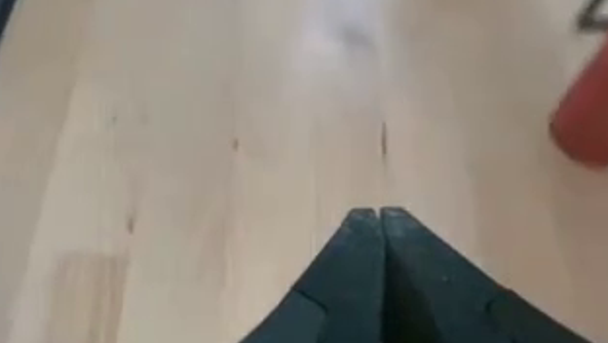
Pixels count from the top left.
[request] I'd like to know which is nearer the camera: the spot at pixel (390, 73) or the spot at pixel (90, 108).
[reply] the spot at pixel (90, 108)
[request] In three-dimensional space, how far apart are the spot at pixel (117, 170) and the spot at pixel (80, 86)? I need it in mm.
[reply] 64mm
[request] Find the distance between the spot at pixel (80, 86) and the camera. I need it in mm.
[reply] 365mm
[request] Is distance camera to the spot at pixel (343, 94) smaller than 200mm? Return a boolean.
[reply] false
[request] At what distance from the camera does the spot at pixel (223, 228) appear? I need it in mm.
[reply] 328mm
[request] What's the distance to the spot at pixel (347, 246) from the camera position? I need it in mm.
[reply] 89mm
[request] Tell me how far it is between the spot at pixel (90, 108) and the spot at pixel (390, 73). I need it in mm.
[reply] 188mm
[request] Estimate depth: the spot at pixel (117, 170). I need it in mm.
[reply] 337mm
